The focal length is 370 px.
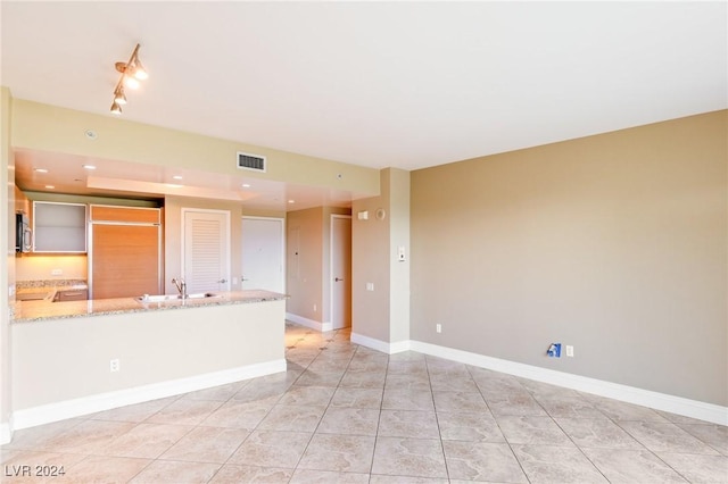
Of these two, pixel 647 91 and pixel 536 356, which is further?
pixel 536 356

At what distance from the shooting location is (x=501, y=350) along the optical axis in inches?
174

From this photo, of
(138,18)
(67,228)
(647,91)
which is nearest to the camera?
(138,18)

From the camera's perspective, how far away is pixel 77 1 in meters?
1.75

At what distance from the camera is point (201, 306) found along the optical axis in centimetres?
383

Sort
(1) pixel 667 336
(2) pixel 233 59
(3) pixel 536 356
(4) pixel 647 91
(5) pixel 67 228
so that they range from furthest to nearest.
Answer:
(5) pixel 67 228 → (3) pixel 536 356 → (1) pixel 667 336 → (4) pixel 647 91 → (2) pixel 233 59

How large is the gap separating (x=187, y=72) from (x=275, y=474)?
8.76 ft

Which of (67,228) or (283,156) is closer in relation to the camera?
(283,156)

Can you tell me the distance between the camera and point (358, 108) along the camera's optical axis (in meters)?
3.04

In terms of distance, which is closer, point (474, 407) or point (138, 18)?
point (138, 18)

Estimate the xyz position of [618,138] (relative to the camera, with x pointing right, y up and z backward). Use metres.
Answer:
(2.47, 1.01, -3.59)

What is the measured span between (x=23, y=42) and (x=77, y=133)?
1127 mm

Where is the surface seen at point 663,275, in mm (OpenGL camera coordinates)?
(2719, -304, -3348)

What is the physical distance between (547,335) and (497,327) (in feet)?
1.90

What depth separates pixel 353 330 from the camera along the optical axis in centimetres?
578

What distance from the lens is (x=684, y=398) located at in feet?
10.6

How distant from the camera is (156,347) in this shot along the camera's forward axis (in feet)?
11.7

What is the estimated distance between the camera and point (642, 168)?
347 cm

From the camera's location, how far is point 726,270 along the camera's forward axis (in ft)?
10.0

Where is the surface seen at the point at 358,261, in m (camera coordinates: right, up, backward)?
(-0.08, -0.31, -5.66)

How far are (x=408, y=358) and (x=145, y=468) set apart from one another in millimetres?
3263

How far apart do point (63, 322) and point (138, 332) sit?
22.6 inches

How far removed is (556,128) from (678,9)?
5.85 feet
